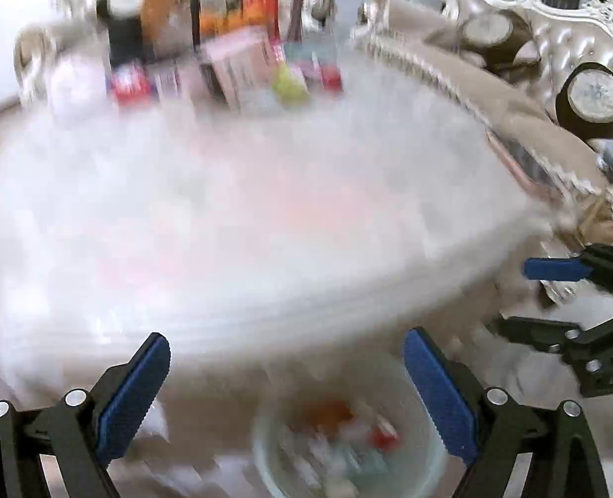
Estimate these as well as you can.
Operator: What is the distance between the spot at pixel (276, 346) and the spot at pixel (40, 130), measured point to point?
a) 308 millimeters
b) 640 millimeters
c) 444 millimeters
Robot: c) 444 millimeters
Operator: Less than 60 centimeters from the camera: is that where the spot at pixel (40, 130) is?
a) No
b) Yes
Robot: b) Yes
